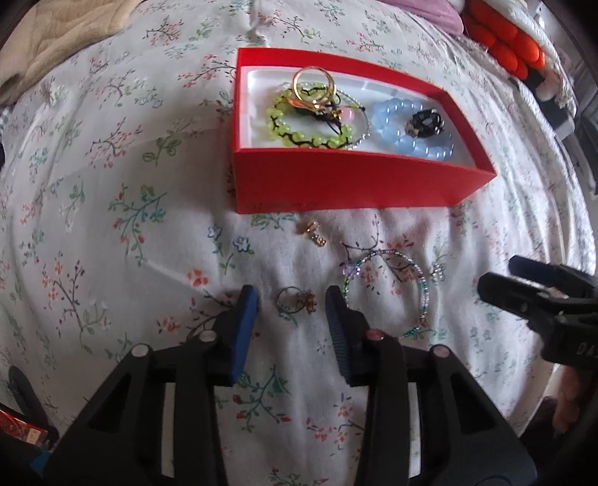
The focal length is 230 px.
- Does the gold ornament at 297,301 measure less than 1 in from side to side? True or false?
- true
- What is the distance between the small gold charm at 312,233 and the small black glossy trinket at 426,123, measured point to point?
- 4.7 in
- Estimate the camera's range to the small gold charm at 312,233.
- 5.4 in
